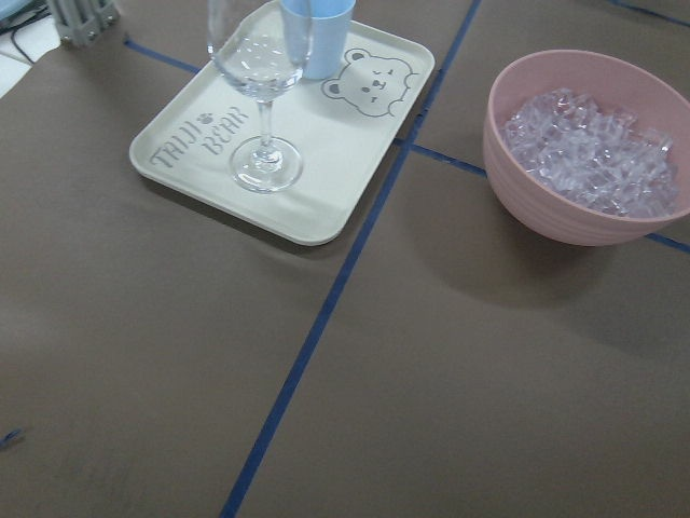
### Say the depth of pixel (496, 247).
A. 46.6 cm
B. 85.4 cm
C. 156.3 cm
A

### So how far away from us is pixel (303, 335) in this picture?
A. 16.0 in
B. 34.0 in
A

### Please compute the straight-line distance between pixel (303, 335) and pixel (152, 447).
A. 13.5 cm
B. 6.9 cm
A

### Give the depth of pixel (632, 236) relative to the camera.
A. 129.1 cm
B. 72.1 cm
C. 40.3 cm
C

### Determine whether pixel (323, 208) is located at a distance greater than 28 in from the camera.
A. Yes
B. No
B

